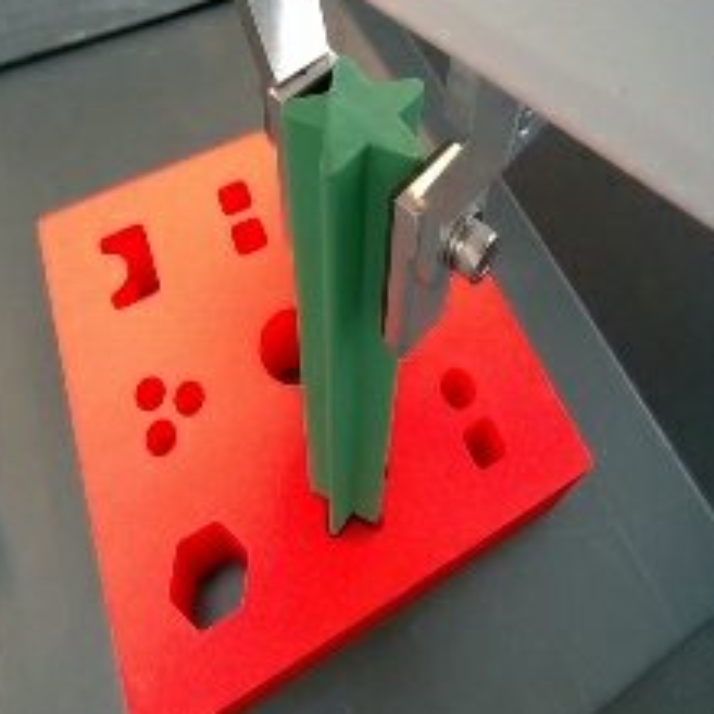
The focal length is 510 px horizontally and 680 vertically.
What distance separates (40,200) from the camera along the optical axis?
1.179 feet

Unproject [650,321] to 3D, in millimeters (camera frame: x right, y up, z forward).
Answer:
(179, 16, 316)

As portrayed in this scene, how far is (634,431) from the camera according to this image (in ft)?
1.059

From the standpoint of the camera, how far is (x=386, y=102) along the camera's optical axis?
0.132 metres

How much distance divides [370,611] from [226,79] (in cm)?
34.3

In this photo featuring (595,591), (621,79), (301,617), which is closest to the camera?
(621,79)

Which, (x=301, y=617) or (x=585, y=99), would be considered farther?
(x=301, y=617)

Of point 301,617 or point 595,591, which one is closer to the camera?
point 301,617

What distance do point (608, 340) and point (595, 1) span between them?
31.3 cm

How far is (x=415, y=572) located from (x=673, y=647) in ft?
0.512

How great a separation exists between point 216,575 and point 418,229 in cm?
20.7

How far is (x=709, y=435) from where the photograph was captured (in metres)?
0.300

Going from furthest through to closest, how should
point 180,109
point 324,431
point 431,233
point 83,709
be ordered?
1. point 180,109
2. point 83,709
3. point 324,431
4. point 431,233

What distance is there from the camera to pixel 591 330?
0.349m

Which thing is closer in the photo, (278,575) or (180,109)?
(278,575)

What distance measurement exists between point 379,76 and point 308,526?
31.1 cm

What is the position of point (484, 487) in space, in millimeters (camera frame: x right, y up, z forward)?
(62, -48, 249)

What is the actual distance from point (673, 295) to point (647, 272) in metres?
0.018

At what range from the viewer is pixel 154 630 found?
21.2cm

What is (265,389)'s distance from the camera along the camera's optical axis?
26.0 centimetres

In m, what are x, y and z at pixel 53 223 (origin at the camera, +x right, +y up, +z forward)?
(-0.178, 0.059, 0.291)

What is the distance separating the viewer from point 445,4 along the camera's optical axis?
0.079 m

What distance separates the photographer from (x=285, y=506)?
237mm
